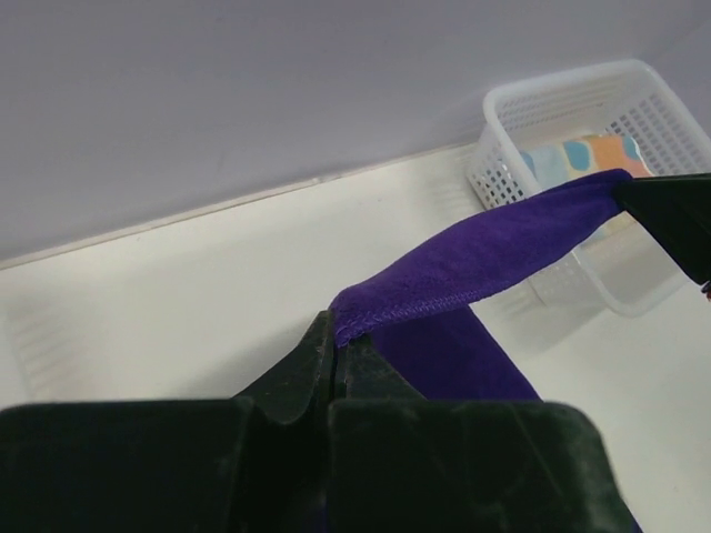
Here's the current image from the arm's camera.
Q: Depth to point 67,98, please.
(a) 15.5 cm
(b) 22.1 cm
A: b
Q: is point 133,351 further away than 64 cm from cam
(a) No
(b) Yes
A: a
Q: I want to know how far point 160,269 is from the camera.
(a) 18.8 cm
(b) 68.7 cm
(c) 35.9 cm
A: c
